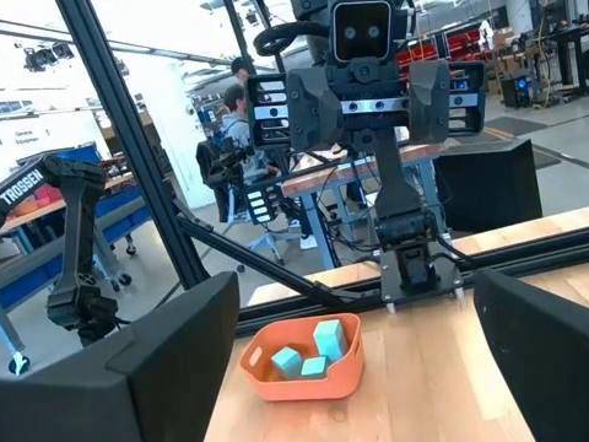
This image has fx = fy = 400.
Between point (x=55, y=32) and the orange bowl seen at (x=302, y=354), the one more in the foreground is the orange bowl seen at (x=302, y=354).
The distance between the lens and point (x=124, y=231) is 12.7ft.
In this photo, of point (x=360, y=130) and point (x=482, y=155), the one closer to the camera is point (x=360, y=130).
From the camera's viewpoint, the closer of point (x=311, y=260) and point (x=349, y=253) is point (x=349, y=253).
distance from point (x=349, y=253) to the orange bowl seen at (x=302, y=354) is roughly 6.1ft
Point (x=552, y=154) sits 11.5ft from the camera.
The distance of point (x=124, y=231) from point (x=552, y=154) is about 13.4ft.
